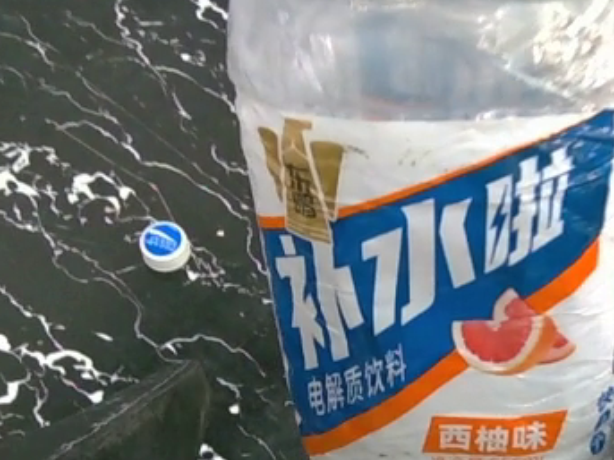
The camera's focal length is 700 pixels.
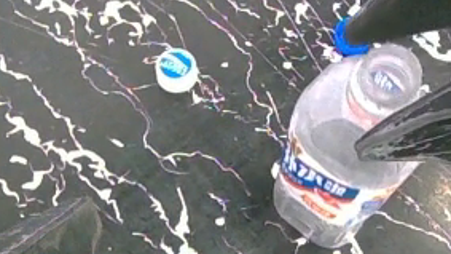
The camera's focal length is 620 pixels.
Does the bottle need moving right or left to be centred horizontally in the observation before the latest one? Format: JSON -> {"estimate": "left"}
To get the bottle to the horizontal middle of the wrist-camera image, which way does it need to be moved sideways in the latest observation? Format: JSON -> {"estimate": "left"}
